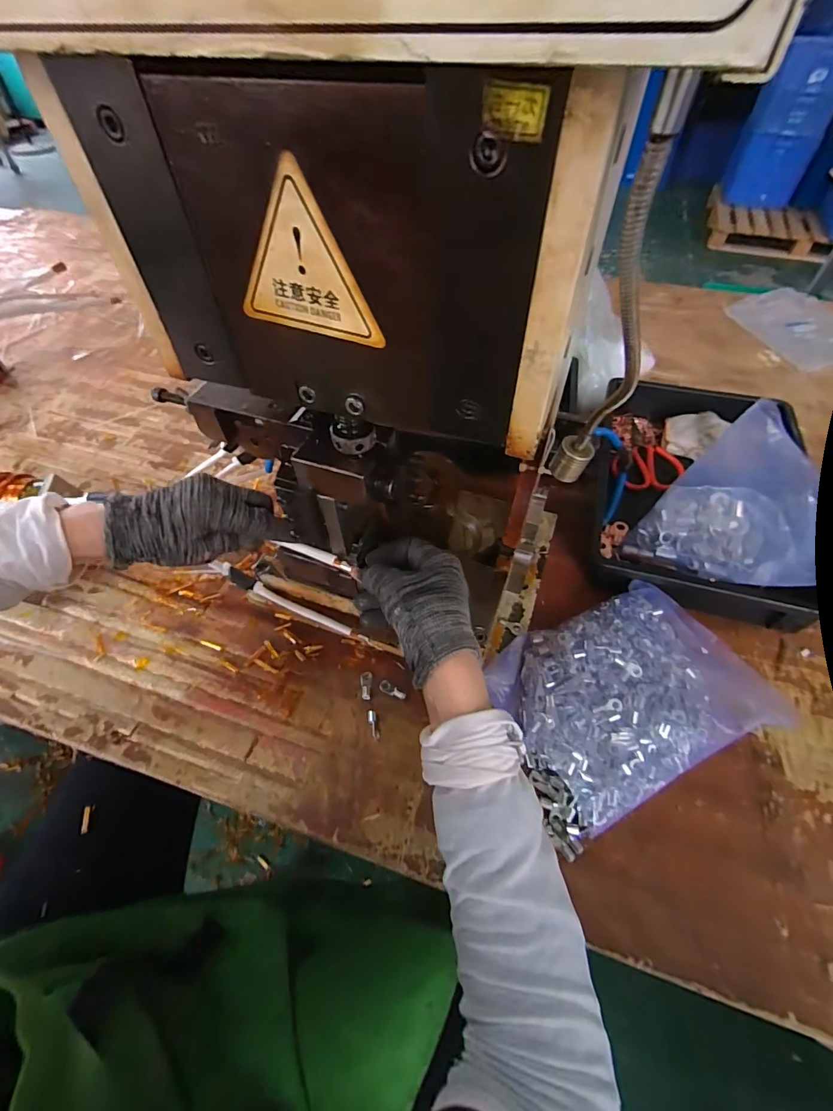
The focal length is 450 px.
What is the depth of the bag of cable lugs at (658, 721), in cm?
42.9
